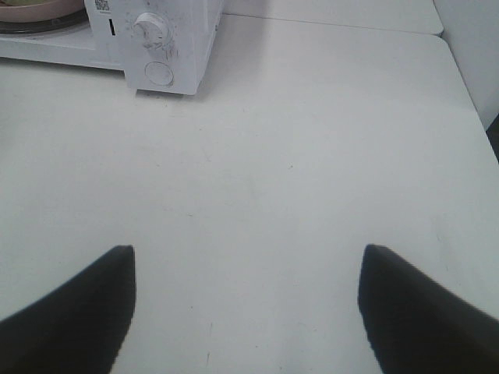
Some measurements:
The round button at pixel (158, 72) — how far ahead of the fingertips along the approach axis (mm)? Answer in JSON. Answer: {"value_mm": 407}
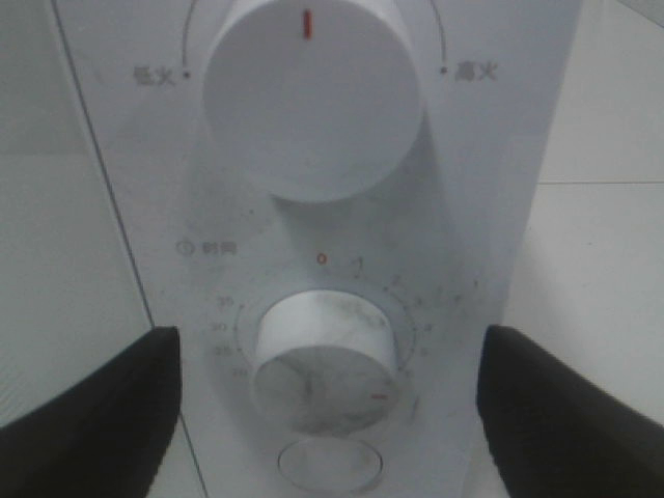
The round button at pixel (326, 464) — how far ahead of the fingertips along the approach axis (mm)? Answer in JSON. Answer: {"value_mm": 37}
